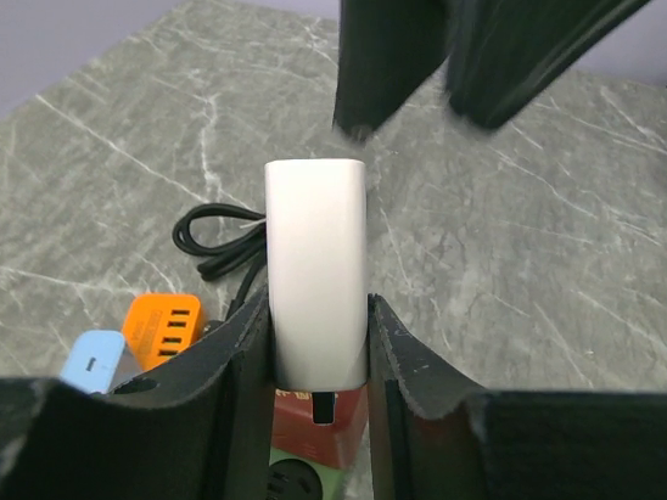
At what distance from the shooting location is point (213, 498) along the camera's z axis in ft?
0.236

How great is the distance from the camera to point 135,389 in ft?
0.245

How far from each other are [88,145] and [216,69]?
0.188 metres

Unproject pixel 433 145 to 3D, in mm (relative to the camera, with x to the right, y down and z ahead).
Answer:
(106, -110, 498)

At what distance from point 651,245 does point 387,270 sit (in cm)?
23.6

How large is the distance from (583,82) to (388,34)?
521 millimetres

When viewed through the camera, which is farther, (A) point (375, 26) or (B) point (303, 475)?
(B) point (303, 475)

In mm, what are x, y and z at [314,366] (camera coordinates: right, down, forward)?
(-5, 29, 120)

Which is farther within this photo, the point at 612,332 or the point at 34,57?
the point at 34,57

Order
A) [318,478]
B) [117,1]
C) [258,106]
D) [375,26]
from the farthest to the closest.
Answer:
[117,1] > [258,106] > [318,478] > [375,26]

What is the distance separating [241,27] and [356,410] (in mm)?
619

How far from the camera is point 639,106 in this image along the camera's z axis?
0.548 metres

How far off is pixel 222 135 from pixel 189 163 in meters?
0.053

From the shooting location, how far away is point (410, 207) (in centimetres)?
43.8

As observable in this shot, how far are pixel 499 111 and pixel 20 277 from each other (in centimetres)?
41.6

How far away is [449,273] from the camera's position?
0.389 m

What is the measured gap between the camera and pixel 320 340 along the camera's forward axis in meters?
0.119

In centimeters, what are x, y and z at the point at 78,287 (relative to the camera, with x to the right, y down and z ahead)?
(-20.3, 3.0, 38.2)

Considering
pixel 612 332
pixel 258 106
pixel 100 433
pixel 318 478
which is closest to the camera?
pixel 100 433

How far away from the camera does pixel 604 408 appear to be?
32 millimetres

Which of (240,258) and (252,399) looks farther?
(240,258)

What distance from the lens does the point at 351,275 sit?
4.63 inches

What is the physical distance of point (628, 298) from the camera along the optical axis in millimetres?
371
